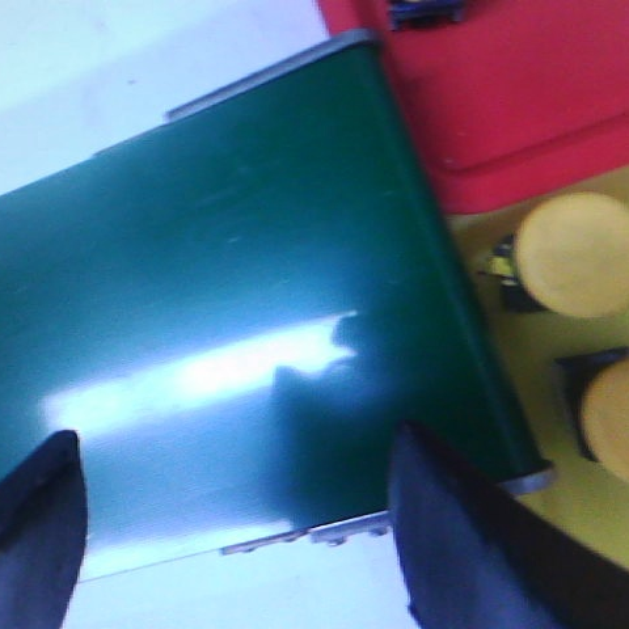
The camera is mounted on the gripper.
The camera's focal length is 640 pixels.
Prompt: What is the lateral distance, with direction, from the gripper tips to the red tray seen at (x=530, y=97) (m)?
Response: 0.119 m to the right

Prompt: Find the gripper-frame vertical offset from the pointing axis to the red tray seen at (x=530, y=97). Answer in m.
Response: 0.054 m up

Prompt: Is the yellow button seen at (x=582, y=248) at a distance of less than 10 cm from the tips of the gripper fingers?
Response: No

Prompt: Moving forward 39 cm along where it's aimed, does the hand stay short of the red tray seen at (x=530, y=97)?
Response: No

